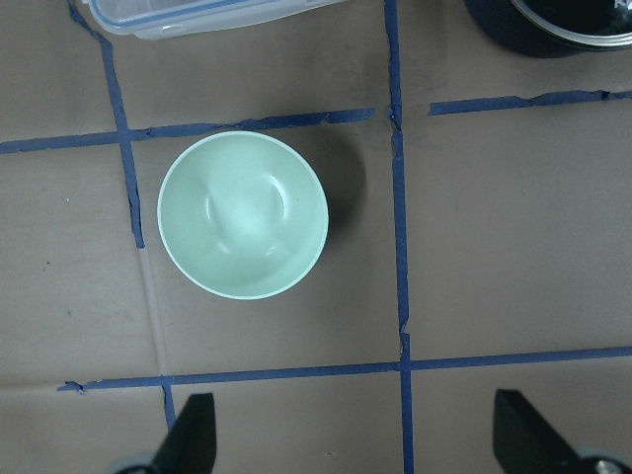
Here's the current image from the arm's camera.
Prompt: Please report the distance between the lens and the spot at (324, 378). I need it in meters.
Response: 0.448 m

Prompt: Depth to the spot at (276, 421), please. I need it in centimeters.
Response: 46.1 cm

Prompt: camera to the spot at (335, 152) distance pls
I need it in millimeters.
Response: 397 mm

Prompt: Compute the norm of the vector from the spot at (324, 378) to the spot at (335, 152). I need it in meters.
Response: 0.219 m

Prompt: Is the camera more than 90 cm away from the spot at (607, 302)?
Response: No

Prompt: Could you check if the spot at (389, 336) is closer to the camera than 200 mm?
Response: No

